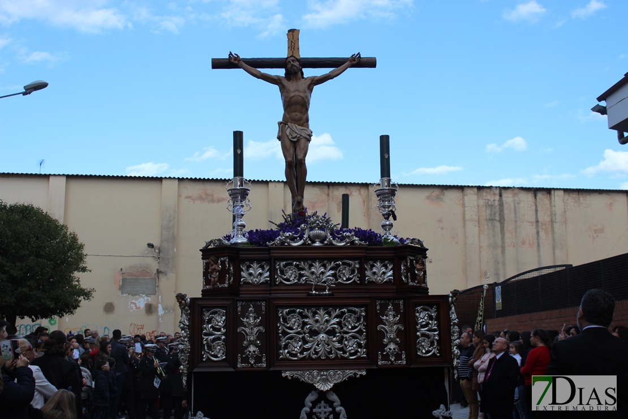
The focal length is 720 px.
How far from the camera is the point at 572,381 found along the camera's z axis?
4.11 m

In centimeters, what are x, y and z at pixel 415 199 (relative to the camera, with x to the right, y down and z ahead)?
(505, -49, 3559)

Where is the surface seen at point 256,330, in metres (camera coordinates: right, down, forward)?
(-0.54, 1.14, 6.75)

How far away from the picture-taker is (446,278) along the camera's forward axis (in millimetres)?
35250

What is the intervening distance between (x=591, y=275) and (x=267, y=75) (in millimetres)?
8667

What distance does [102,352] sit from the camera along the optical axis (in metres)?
11.8

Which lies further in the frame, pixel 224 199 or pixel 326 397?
pixel 224 199

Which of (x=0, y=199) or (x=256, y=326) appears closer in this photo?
(x=256, y=326)

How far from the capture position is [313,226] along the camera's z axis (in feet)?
23.9

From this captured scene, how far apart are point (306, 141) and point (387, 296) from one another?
2256mm

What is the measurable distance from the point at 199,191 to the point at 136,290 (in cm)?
549

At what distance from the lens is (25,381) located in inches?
207

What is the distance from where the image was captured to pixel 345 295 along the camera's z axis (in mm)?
6961

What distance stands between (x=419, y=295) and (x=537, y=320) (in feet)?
34.7

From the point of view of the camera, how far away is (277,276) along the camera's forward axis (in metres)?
7.05

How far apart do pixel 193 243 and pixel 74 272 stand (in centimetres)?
552

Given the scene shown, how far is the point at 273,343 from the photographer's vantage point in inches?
264

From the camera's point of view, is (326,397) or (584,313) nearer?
(584,313)

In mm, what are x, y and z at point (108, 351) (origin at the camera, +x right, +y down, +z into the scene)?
(-3446, 2375, 11992)

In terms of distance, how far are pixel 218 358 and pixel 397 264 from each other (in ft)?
6.54

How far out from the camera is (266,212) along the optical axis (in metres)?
34.9

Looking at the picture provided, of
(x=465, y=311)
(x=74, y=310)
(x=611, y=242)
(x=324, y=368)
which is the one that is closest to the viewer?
(x=324, y=368)

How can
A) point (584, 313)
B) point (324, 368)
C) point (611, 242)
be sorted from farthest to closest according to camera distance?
point (611, 242), point (324, 368), point (584, 313)
